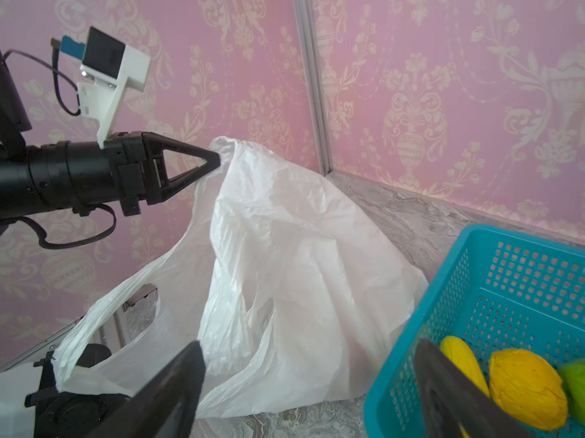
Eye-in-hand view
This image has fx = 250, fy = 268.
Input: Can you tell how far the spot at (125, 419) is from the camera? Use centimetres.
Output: 6.4 centimetres
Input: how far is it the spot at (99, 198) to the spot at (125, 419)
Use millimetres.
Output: 241 millimetres
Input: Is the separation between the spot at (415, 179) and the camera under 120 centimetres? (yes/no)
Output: yes
